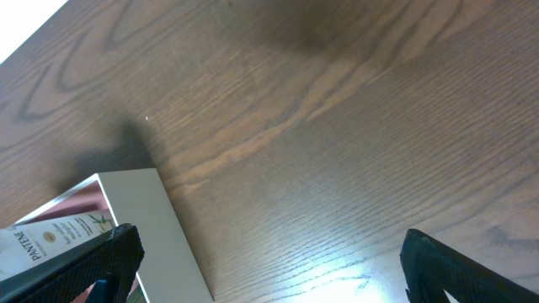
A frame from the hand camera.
Sideways adjustment for the white tube seen at (36, 241)?
(a) left 0.201 meters
(b) right 0.201 meters
Answer: a
How far does the white tube seen at (36, 241) lie from the point of view of this shot?
(a) 0.110 meters
(b) 0.235 meters
Answer: b
